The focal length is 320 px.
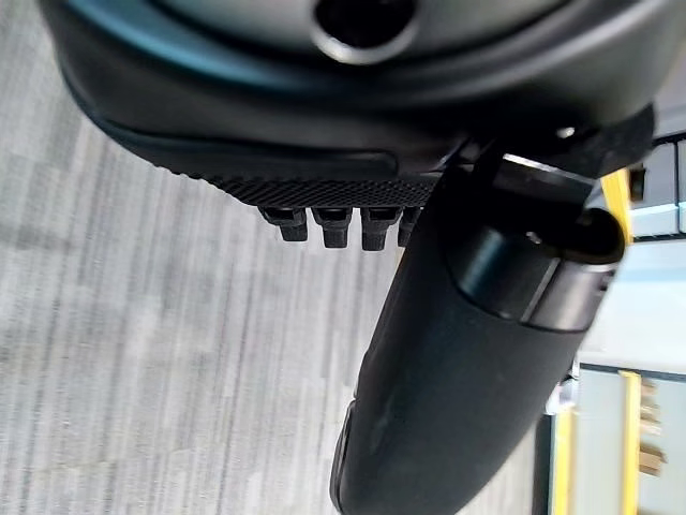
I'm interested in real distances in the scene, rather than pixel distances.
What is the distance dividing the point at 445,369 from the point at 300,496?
105.0 cm

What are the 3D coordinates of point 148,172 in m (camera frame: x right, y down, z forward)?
(-0.396, -0.187, 0.621)

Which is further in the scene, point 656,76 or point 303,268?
point 303,268

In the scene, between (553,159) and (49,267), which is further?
(49,267)

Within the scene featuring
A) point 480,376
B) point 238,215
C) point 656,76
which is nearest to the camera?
point 656,76

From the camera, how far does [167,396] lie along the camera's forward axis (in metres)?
0.653

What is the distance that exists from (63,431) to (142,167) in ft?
1.536

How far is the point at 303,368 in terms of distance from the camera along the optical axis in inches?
36.00

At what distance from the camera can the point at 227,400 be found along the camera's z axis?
74.8cm

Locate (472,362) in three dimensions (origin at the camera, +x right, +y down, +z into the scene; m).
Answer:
(0.022, 0.018, 0.064)

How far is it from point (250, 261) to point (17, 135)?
0.433 m

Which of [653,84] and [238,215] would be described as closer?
[653,84]

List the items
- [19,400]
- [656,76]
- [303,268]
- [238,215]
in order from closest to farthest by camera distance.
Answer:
[656,76] → [19,400] → [238,215] → [303,268]

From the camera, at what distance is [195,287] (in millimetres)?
691

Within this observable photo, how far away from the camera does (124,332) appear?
597 mm

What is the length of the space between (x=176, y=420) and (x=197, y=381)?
7.9 cm

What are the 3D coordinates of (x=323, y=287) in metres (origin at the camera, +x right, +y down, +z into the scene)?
(-0.103, 0.047, 0.967)

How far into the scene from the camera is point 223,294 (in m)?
0.737

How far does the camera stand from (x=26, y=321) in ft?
1.642

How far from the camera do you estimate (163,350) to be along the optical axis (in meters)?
0.647

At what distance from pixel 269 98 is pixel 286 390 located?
909 millimetres

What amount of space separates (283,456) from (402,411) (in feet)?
3.076

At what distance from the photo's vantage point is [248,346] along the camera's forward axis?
787 mm
